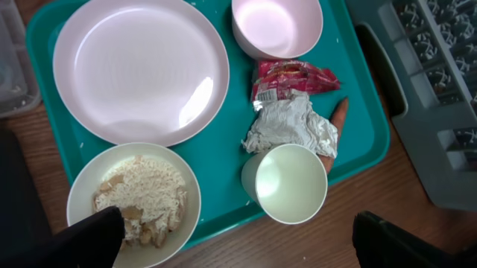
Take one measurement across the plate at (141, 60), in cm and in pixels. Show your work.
True size ~ 18.6 cm
Edge pixels: (54, 73), (229, 73)
Apparent size = 229 - 54 = 175 px
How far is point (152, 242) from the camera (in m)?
0.254
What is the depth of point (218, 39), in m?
0.295
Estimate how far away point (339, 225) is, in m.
0.339
